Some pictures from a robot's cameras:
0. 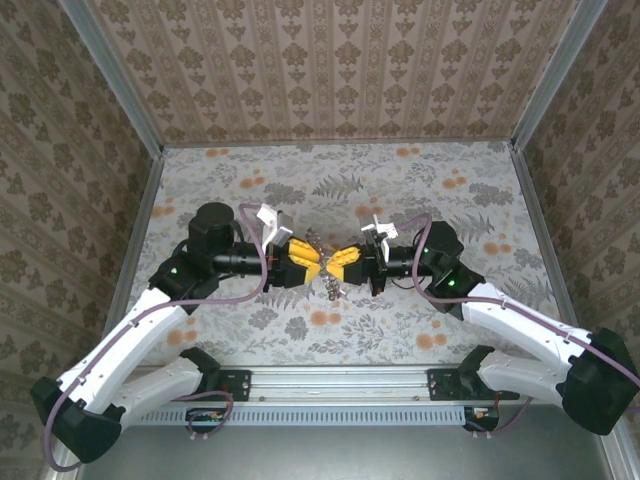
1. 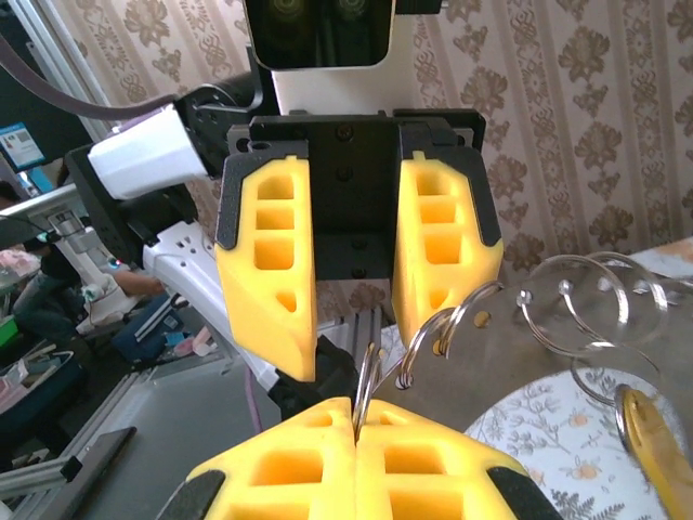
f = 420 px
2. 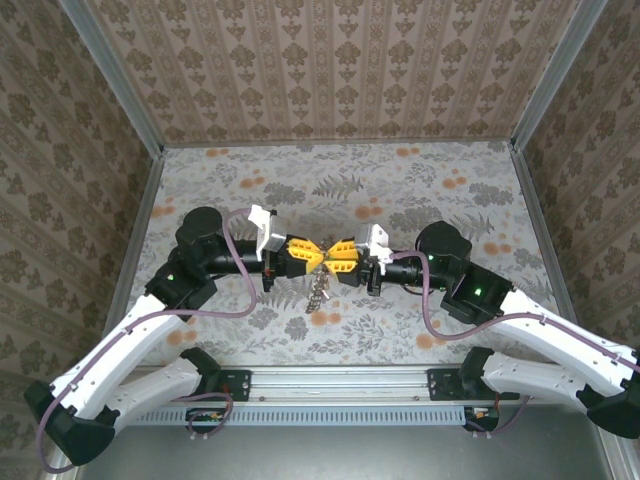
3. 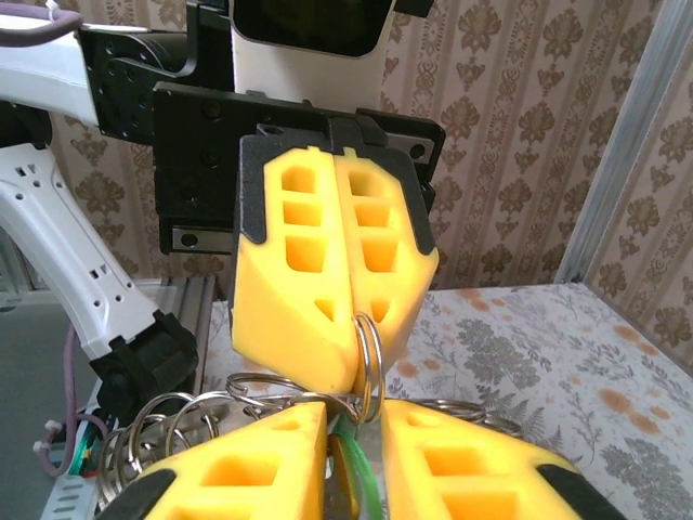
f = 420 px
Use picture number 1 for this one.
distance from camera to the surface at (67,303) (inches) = 120.4
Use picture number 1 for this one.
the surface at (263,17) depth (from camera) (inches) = 4.8
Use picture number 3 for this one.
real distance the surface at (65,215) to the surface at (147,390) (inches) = 6.8
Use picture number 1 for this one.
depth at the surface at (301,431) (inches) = 3.0
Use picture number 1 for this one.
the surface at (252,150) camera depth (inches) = 5.6
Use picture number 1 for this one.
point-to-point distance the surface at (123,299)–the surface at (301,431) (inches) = 55.1
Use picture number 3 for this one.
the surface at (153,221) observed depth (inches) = 26.7
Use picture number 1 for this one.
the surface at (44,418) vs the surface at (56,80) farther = surface at (44,418)
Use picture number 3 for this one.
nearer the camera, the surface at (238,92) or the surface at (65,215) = surface at (238,92)
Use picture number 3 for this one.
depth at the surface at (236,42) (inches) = 5.2
